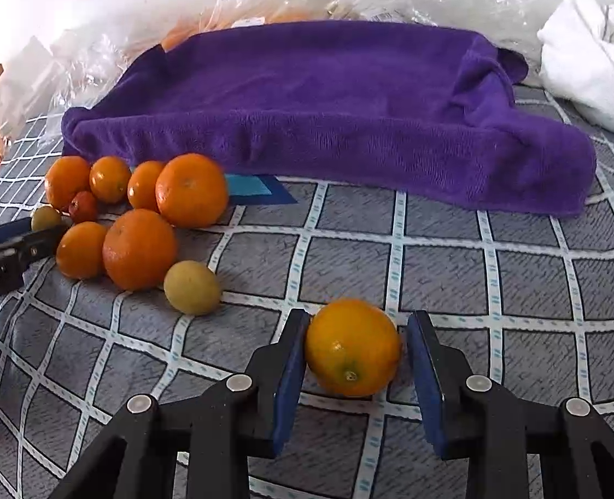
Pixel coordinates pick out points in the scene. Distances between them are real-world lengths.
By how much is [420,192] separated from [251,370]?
0.409ft

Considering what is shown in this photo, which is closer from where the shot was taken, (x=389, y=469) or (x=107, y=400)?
(x=389, y=469)

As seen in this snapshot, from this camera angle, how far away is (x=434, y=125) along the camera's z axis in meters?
0.146

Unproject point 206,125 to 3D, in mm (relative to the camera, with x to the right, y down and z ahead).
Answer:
(-62, -72, 187)

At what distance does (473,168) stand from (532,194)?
35mm

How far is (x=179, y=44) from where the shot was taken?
1.061 ft

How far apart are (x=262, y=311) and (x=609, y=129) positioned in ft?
0.976

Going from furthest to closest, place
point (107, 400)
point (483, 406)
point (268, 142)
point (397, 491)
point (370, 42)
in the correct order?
point (370, 42) → point (268, 142) → point (107, 400) → point (397, 491) → point (483, 406)

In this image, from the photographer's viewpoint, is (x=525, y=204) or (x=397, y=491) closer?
(x=397, y=491)

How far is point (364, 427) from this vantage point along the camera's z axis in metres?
0.103

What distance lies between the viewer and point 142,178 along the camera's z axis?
0.582 feet

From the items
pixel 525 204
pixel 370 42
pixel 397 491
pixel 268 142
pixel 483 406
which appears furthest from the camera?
pixel 370 42

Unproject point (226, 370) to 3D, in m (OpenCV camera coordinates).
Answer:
(-0.033, 0.047, 0.125)

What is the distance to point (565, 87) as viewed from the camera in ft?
0.627

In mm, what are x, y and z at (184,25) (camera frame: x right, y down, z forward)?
(-191, -314, 386)

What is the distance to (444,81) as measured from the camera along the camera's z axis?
9.33 inches

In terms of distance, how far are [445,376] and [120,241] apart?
0.144m

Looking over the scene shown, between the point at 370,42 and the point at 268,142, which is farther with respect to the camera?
the point at 370,42

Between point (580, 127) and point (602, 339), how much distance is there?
0.616 feet

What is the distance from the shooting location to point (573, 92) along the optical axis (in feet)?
0.608

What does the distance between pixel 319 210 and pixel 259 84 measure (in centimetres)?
16.9

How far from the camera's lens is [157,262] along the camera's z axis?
0.148 m

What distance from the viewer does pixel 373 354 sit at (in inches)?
3.66
